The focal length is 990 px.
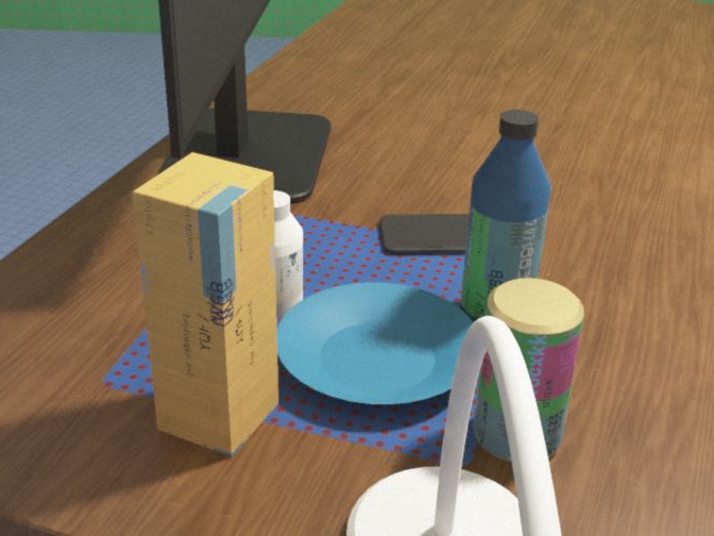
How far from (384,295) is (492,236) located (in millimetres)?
121

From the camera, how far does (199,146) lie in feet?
3.72

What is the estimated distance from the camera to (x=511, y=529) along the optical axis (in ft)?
2.09

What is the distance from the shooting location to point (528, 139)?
77.0 cm

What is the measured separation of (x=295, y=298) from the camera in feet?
2.83

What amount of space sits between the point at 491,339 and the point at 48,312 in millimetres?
553

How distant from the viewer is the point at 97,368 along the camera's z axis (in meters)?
0.80

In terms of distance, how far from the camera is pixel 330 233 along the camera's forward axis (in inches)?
38.99

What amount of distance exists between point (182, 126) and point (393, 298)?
0.23 m

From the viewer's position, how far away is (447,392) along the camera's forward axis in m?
0.78

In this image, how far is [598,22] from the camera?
1593 mm

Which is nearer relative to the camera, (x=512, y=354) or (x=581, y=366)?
(x=512, y=354)

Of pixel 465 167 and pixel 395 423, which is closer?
pixel 395 423

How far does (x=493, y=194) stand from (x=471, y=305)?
0.364ft

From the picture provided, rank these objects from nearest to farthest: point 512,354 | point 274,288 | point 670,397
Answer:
1. point 512,354
2. point 274,288
3. point 670,397

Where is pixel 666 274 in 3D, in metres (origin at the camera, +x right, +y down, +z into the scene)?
(0.296, 0.007, 0.940)

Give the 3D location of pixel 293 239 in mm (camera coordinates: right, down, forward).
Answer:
(-53, -24, 832)
